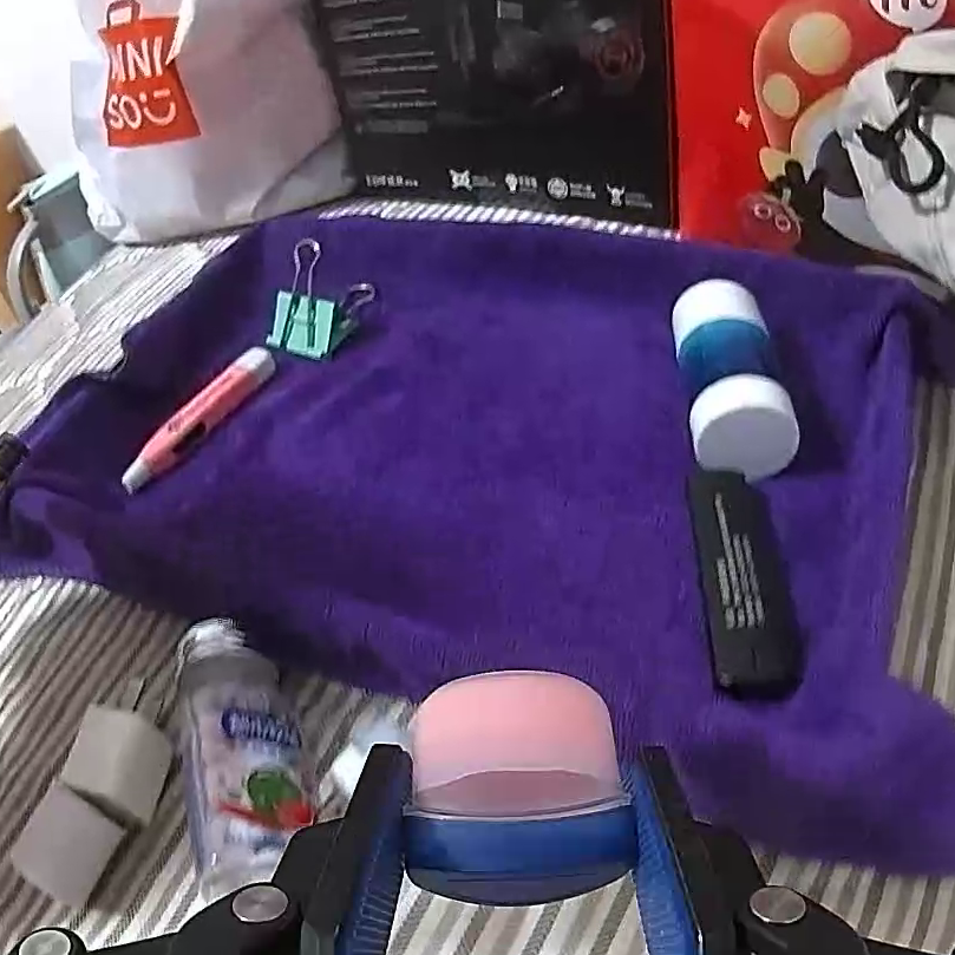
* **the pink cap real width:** 3.2 centimeters
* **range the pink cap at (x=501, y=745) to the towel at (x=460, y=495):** 15.5 centimeters
